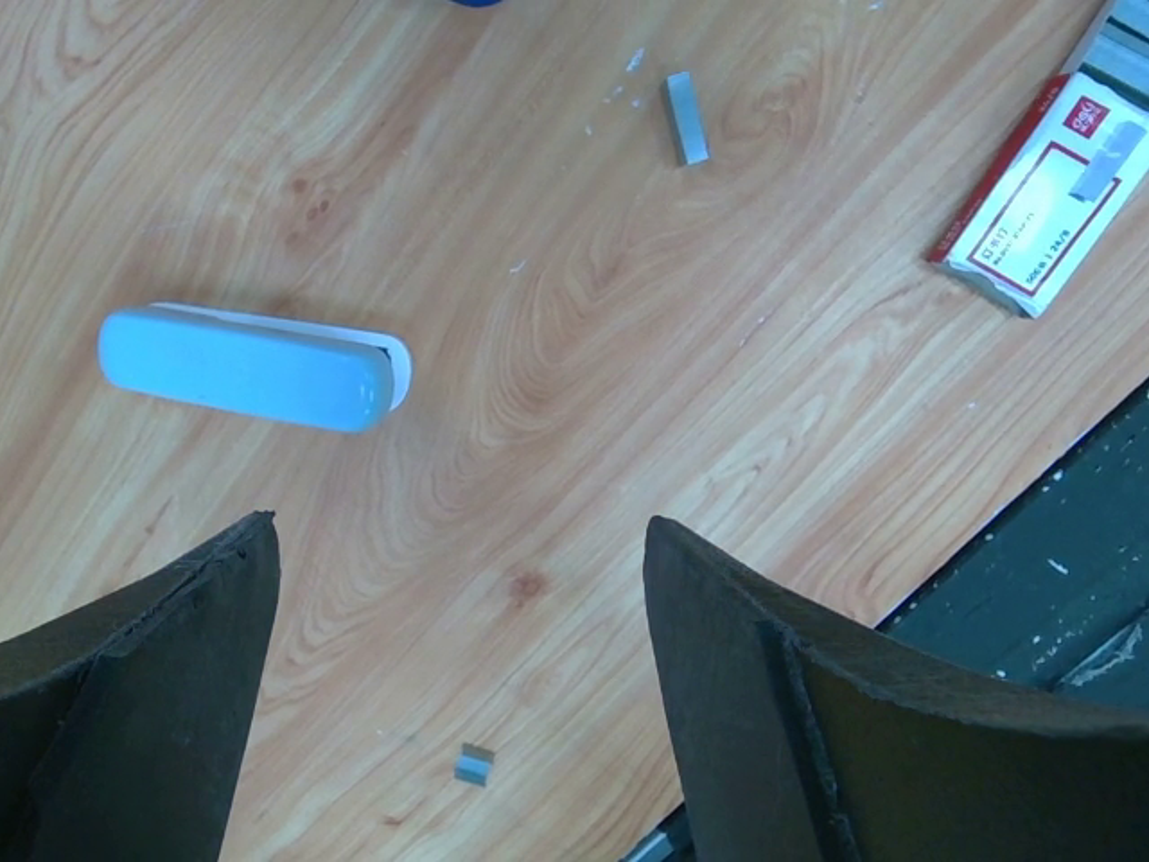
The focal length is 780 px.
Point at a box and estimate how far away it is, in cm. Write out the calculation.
Location: (1083, 148)
Endpoints: (1034, 104), (1141, 181)
Apparent size = sqrt((1141 - 1034)^2 + (181 - 104)^2) = 132 px
Real size: about 4.2 cm
Depth = focal length * real size / apparent size = 780 * 4.2 / 132 = 24.8 cm
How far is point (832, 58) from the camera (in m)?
0.26
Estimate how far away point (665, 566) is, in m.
0.13
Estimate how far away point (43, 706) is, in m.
0.07
